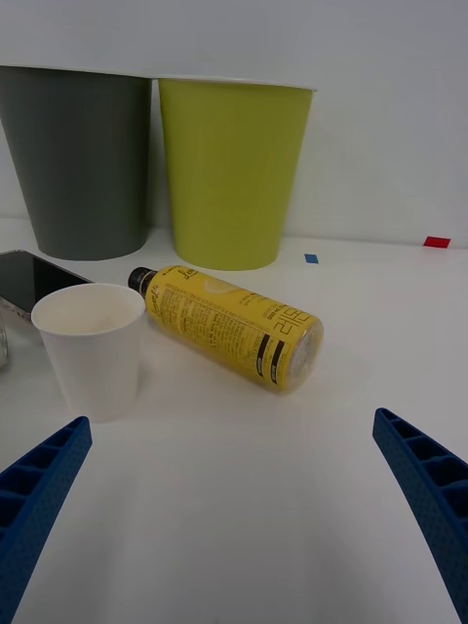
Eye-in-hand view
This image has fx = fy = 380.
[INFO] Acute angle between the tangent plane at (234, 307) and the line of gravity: 59°
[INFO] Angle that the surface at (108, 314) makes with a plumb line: 11°
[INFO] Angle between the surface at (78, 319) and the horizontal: 77°
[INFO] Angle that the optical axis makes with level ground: 30°
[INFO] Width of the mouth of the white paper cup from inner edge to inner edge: 0.067 m
